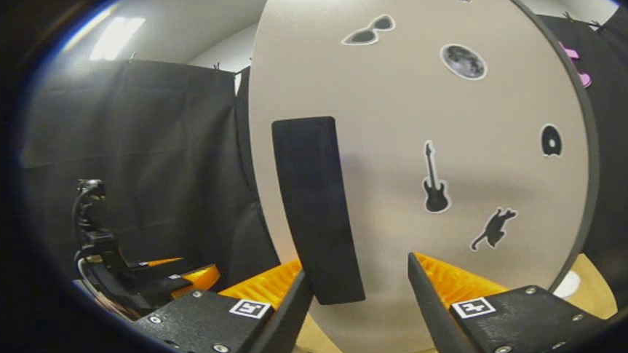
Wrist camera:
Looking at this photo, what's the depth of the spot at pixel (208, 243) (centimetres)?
131 centimetres
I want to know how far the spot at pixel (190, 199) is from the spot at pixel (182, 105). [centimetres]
64 centimetres
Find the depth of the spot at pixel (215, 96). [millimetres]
1165 millimetres
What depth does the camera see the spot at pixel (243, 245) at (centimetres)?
127 centimetres
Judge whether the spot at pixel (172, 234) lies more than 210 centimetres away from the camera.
No
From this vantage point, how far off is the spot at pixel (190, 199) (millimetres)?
1269 millimetres
